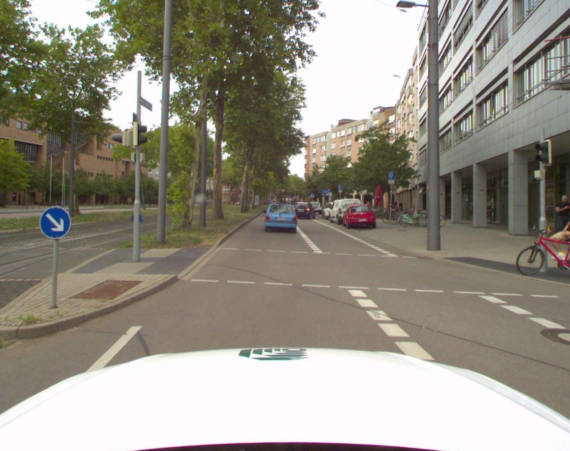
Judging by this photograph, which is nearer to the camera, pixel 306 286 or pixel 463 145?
pixel 306 286

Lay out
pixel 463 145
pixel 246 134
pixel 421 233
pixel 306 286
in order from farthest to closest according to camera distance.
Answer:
pixel 246 134, pixel 463 145, pixel 421 233, pixel 306 286

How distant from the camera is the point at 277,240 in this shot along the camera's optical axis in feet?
53.8

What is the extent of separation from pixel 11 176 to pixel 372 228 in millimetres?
58766

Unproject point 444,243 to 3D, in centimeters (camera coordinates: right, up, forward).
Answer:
(615, -65, 1642)

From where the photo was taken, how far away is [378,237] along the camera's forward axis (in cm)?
1939

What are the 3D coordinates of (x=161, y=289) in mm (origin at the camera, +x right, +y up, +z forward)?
(-2108, -1056, 7003)

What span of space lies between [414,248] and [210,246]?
7.37m

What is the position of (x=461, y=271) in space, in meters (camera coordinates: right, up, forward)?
(4.32, -1.08, 10.51)

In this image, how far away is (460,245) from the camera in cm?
1576

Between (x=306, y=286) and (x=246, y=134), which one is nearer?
(x=306, y=286)

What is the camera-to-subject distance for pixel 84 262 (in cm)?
1042

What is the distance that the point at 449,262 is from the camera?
12.1 metres

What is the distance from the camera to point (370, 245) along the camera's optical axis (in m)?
16.1

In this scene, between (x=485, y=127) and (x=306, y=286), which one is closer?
(x=306, y=286)

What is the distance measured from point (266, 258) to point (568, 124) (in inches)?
419

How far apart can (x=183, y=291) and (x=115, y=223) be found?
22383mm

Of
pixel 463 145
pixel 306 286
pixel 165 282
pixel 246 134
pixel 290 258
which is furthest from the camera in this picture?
pixel 246 134

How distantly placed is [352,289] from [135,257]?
5.52 metres

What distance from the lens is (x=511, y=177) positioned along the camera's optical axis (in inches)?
730

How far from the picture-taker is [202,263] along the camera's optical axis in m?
9.96

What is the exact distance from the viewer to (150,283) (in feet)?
23.2

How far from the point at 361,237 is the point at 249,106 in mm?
9289
